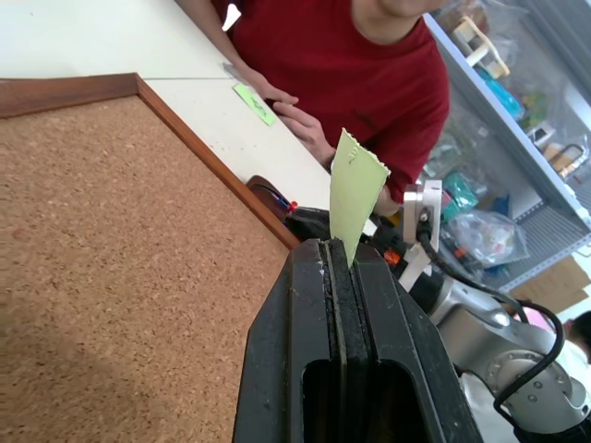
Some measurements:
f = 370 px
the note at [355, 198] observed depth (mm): 91
